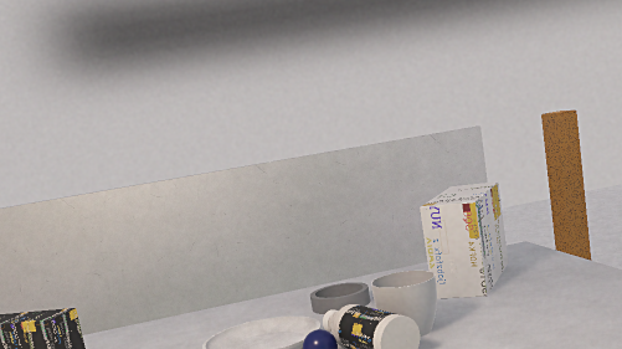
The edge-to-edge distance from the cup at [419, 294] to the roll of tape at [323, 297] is 127 mm.
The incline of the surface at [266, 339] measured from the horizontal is 1°.
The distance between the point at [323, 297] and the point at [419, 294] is 293 mm.
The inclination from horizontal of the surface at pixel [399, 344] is 90°.
